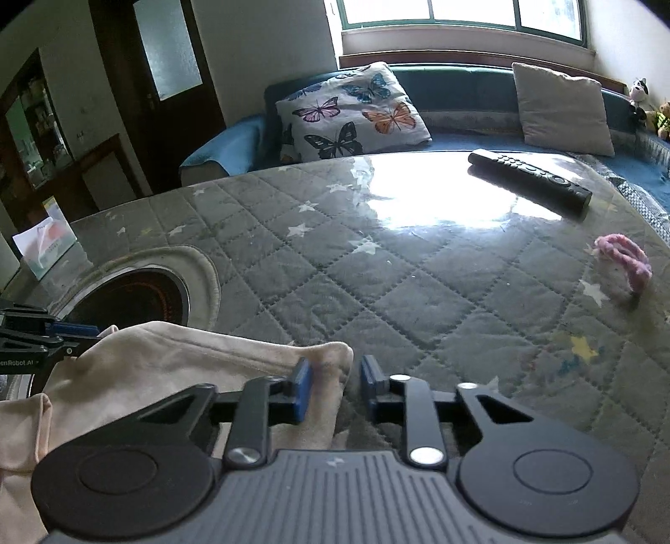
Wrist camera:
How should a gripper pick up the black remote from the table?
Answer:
Grip it gently across its narrow width near the middle, without pressing the buttons.
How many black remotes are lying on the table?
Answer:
Just one
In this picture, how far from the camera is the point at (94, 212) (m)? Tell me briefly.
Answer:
It's roughly 2.26 metres from the lens.
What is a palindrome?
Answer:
A palindrome is a word or phrase that reads the same forwards and backwards, such as "level".
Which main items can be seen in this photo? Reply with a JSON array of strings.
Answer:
["sofa", "butterfly pillow", "plain light pillow", "remote", "pink fuzzy loop", "quilted star-patterned table cover", "beige cloth", "door", "window"]
